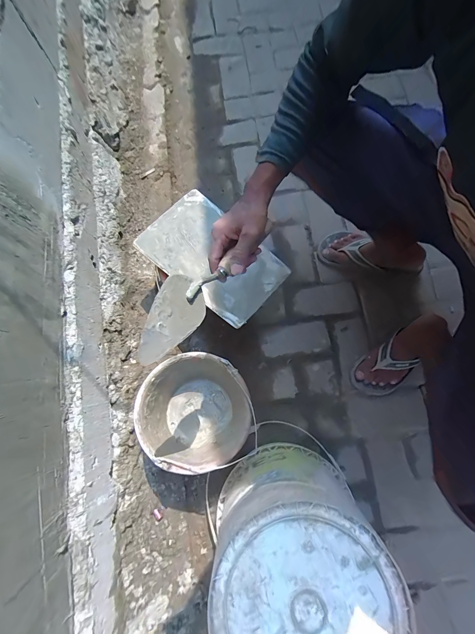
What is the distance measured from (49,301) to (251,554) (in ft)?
1.84

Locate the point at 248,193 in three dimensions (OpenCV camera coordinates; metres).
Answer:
(0.016, -0.189, 0.434)

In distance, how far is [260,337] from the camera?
31.50 inches

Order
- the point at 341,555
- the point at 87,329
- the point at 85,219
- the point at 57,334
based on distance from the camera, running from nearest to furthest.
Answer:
1. the point at 341,555
2. the point at 57,334
3. the point at 87,329
4. the point at 85,219

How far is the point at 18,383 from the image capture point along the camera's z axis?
1.489 ft

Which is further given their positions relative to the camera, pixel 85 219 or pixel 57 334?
pixel 85 219

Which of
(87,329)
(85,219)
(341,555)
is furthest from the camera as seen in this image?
(85,219)

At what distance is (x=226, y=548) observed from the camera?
38.9cm

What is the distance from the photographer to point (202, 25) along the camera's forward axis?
105.9 centimetres

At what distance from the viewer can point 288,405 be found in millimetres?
740

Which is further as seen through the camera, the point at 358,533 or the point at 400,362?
the point at 400,362

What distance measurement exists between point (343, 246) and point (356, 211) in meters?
0.18

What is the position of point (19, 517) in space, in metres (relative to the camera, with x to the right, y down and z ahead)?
(-0.325, 0.298, 0.425)

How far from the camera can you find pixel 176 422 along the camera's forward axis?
0.71 metres

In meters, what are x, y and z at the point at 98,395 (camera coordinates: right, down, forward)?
(-0.317, 0.180, 0.652)

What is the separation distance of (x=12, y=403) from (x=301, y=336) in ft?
2.10

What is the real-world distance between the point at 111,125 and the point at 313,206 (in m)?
0.72

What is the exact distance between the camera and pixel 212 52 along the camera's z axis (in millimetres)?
1060

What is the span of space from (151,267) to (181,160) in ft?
1.29

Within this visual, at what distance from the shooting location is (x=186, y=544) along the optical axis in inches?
26.47

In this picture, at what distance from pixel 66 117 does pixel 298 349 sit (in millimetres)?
888

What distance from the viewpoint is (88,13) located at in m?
0.98
